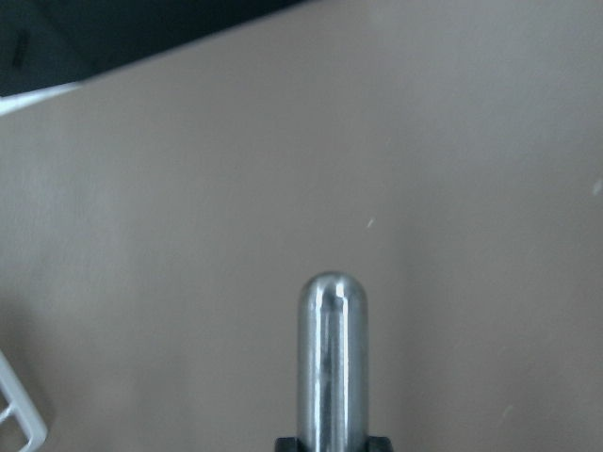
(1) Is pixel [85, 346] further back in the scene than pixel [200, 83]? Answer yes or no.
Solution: no
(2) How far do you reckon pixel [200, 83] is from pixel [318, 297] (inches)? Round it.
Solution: 11
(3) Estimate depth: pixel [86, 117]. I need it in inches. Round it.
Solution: 15
